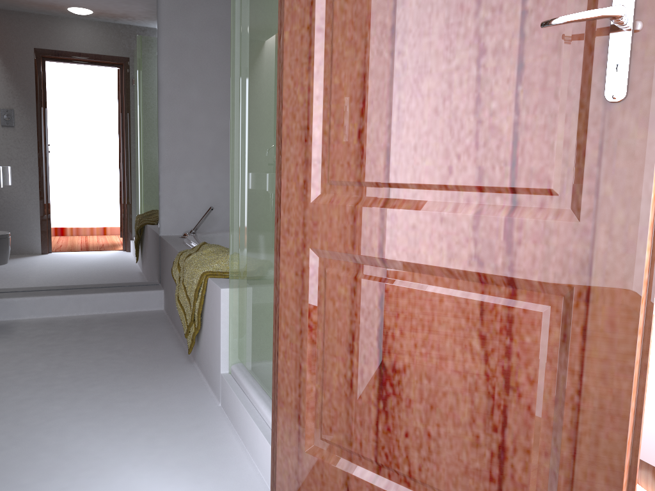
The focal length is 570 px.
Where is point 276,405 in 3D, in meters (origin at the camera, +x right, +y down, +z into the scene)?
(-0.12, 0.36, 1.29)

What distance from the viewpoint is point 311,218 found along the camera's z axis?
111 centimetres

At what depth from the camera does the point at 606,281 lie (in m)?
0.76

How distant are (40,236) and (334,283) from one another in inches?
114

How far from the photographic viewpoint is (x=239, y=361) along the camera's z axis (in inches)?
84.2

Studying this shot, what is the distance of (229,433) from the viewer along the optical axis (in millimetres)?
1923

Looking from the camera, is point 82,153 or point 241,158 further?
point 82,153

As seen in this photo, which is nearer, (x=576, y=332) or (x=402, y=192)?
(x=576, y=332)

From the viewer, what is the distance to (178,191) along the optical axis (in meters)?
3.71

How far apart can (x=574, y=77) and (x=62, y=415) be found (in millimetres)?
1978

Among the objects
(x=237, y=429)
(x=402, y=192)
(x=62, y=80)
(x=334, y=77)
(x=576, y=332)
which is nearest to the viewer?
(x=576, y=332)

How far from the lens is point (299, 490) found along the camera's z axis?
3.92ft

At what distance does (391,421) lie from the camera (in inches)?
40.3

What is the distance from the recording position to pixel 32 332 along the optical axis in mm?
3030

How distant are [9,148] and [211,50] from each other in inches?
53.4

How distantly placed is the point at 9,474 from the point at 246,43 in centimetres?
151

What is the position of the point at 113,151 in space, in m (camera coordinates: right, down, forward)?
(-1.32, -0.58, 3.51)

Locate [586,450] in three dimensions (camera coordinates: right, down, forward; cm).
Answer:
(36, 29, 79)

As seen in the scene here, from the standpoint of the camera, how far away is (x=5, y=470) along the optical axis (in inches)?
65.1

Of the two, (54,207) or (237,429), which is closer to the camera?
(237,429)

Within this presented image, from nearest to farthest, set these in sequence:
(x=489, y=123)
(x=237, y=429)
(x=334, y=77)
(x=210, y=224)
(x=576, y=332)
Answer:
1. (x=576, y=332)
2. (x=489, y=123)
3. (x=334, y=77)
4. (x=237, y=429)
5. (x=210, y=224)

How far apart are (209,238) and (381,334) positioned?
2.69 m

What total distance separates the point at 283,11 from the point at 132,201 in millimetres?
2677
